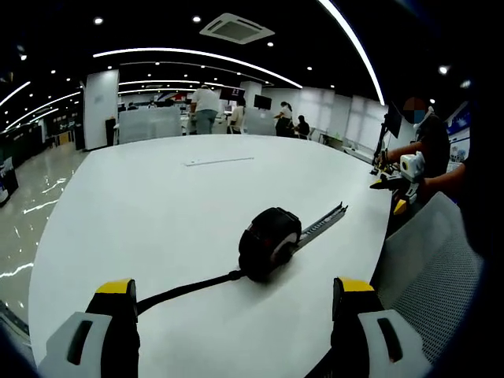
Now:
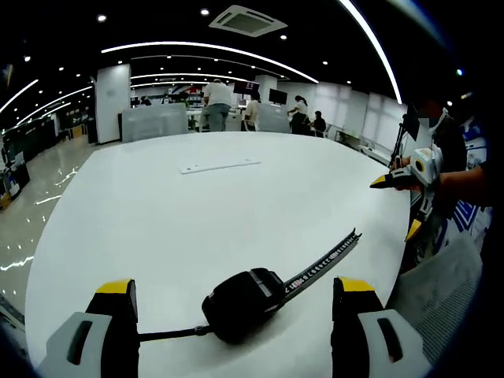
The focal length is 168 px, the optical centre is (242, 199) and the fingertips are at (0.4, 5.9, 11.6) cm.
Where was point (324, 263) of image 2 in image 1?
[320, 224]
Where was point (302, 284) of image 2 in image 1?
[305, 238]
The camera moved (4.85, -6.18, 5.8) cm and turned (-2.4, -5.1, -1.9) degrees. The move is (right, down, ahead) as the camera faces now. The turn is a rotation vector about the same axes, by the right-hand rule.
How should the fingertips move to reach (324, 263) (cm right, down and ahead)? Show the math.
Match in image 1: (320, 224)
Lens distortion: too large to triangulate
Depth by eye ≈ 24.8 cm
Right of the camera ≈ 14.0 cm
Down from the camera ≈ 11.0 cm
Offset = (right, down, depth) − fingertips = (14.0, 11.0, 24.8) − (0.4, 5.9, 11.6) = (13.6, 5.1, 13.2) cm
Is that point where the fingertips would close? no
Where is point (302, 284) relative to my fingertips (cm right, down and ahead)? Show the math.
Match in image 1: (305, 238)
Lens distortion: too large to triangulate
Depth by eye ≈ 20.9 cm
Right of the camera ≈ 8.7 cm
Down from the camera ≈ 12.3 cm
Offset = (right, down, depth) − fingertips = (8.7, 12.3, 20.9) − (0.4, 5.9, 11.6) = (8.3, 6.4, 9.3) cm
Is that point where the fingertips would close? no
